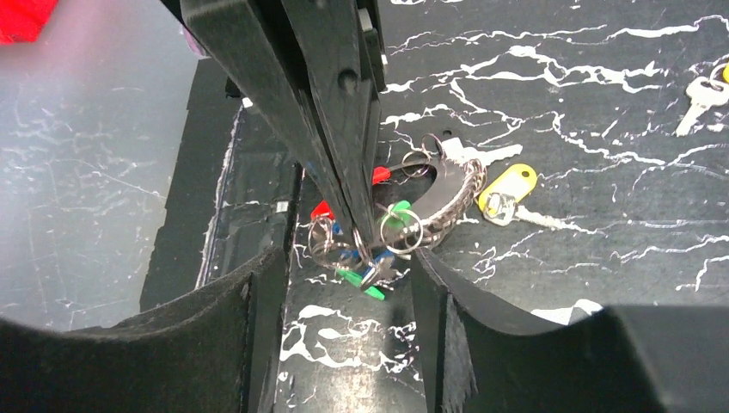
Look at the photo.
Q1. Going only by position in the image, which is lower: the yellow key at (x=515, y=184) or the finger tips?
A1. The finger tips are lower in the image.

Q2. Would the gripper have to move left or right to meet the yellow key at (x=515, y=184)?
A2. Right for the yellow key at (x=515, y=184).

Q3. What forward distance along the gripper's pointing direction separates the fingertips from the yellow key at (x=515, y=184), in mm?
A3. About 103 millimeters.

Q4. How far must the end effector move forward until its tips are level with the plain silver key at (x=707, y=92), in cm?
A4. Looks like 15.2 centimeters.

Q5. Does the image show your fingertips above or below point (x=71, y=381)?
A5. In the image, the fingertips are above point (x=71, y=381).

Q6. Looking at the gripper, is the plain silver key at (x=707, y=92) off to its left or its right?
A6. I'm going with right.

